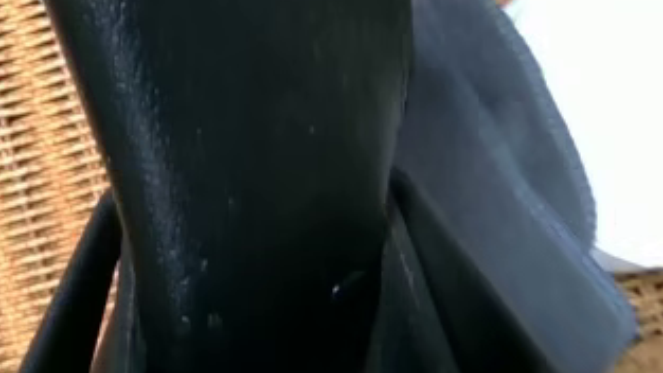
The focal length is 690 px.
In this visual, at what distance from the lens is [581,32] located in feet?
0.727

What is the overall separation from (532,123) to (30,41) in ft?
0.545

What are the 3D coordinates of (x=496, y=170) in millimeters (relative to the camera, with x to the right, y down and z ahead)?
(39, -4, 181)

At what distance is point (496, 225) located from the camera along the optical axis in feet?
0.595

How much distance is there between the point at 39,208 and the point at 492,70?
152 millimetres

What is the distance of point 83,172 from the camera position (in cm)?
23.1

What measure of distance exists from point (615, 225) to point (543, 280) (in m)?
0.044

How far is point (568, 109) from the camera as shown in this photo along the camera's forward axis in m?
0.220

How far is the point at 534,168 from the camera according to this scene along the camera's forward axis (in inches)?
7.53

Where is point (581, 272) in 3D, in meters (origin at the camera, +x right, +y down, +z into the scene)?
(0.062, 0.022, 0.190)

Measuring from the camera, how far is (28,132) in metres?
0.228

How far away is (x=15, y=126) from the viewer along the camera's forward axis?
22.7 centimetres

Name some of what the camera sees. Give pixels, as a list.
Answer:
- black pouch [229,83]

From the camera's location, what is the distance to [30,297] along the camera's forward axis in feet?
0.732

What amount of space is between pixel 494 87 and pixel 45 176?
14.8 centimetres
